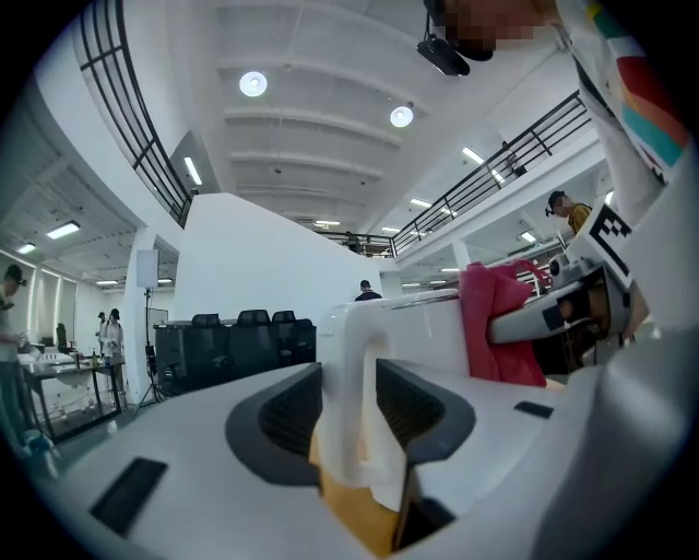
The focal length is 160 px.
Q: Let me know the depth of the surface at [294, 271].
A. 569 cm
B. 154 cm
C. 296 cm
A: C
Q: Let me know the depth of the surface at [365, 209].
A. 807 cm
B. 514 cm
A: A
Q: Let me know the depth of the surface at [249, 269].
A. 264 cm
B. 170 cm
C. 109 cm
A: A
